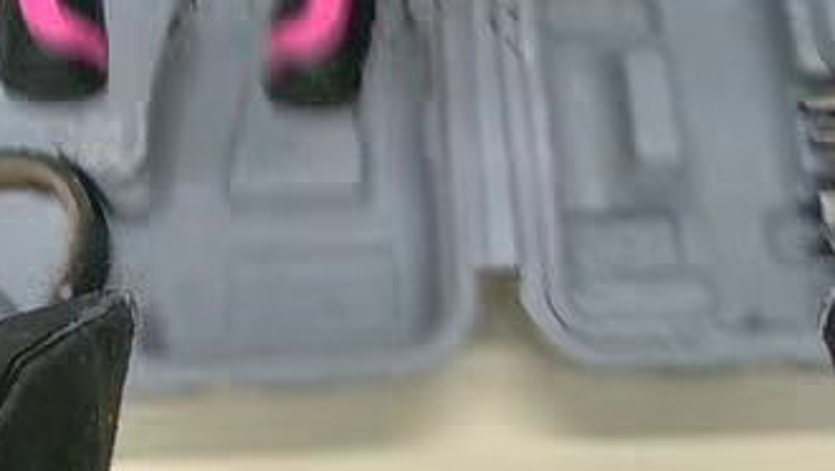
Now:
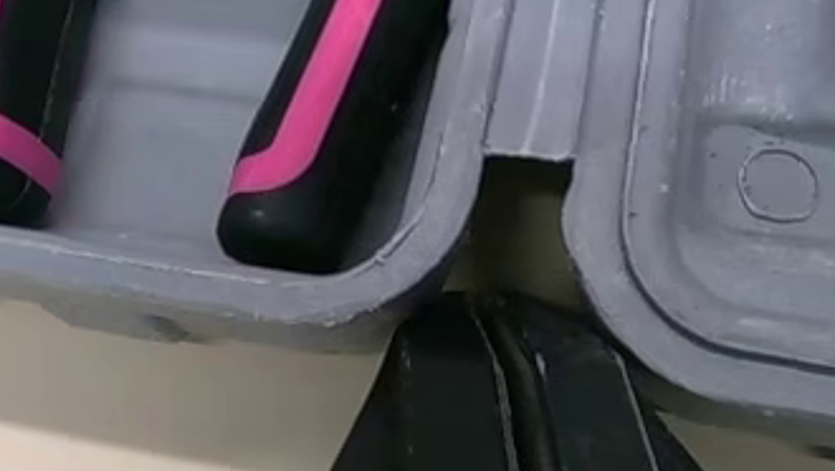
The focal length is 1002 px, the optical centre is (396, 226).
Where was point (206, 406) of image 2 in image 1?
[344, 421]
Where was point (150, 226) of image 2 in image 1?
[290, 332]
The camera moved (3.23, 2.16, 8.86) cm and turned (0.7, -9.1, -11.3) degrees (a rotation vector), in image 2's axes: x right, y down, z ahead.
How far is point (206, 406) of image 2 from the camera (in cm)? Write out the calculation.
In image 1: (344, 421)
Lens distortion: small
With the camera's turn undone = (344, 421) rotated by (-0.7, 9.1, 11.3) degrees = (464, 436)
Parallax in x = 464 - 206 = 258 px
Pixels from centre = 464 - 396 = 68 px
Depth = (focal length · move right - pixels from centre · move ahead) / parallax = (1002 · 3.23 - 68 · 8.86) / 258 = (3236.46 - 602.48) / 258 = 2633.98 / 258 = 10.2 cm
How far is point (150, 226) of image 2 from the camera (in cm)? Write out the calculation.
In image 1: (290, 332)
Lens distortion: small
With the camera's turn undone = (290, 332) rotated by (-0.7, 9.1, 11.3) degrees = (429, 337)
Parallax in x = 429 - 150 = 279 px
Pixels from centre = 429 - 396 = 33 px
Depth = (focal length · move right - pixels from centre · move ahead) / parallax = (1002 · 3.23 - 33 · 8.86) / 279 = (3236.46 - 292.38) / 279 = 2944.08 / 279 = 10.6 cm
